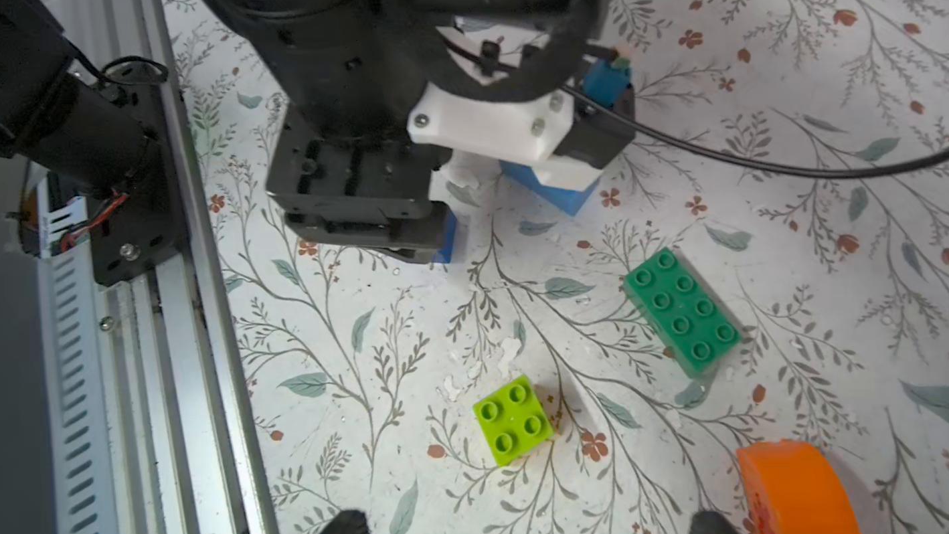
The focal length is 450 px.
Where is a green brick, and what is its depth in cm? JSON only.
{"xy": [686, 318], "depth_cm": 24.9}
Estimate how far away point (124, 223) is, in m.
0.341
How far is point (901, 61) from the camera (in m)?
0.303
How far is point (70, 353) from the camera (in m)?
0.326
